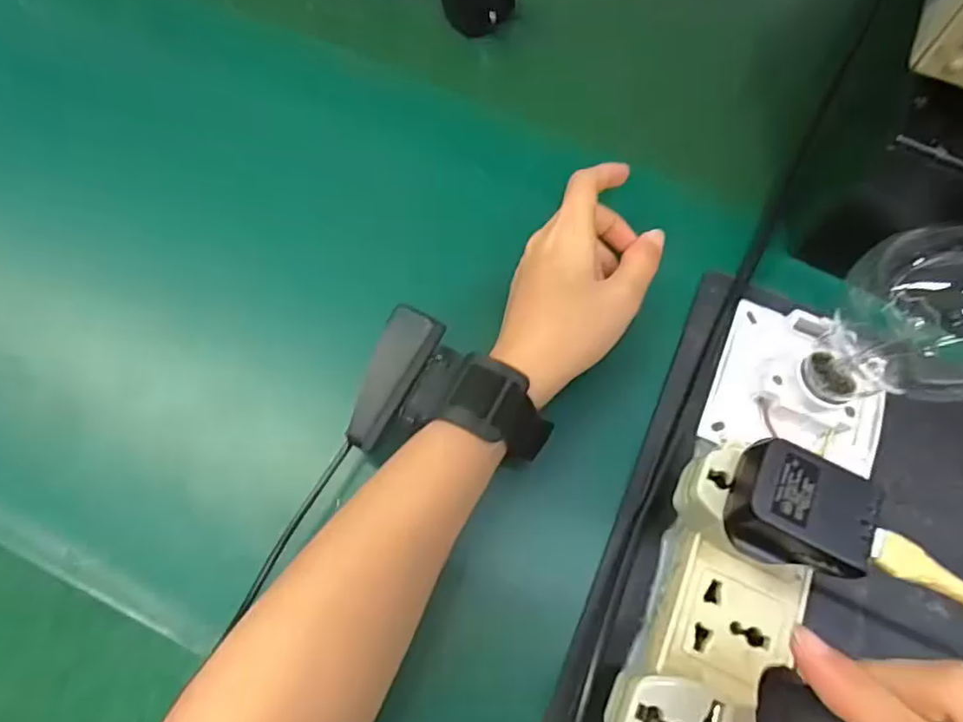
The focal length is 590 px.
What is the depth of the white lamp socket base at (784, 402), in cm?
31.2
